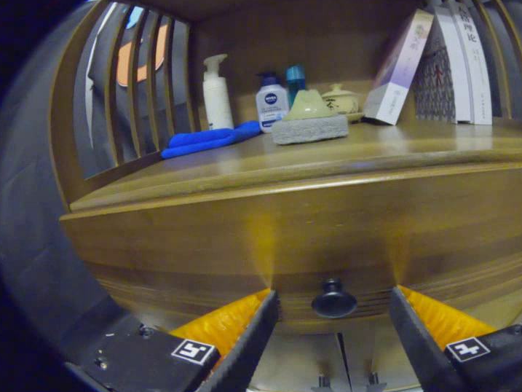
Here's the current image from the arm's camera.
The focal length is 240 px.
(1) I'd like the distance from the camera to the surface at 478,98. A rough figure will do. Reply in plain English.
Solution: That's 19 cm.
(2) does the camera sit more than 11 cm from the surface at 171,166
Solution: Yes.
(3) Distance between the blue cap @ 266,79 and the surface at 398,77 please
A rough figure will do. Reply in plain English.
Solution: Somewhere around 25 cm.
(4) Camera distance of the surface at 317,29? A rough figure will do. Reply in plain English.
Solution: Estimated at 34 cm.
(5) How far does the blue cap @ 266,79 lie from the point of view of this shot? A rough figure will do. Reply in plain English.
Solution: The camera is 40 cm from the blue cap @ 266,79.
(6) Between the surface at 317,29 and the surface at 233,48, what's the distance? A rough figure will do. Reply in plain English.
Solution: Around 18 cm.
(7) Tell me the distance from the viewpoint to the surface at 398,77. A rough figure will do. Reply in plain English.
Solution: Approximately 23 cm.
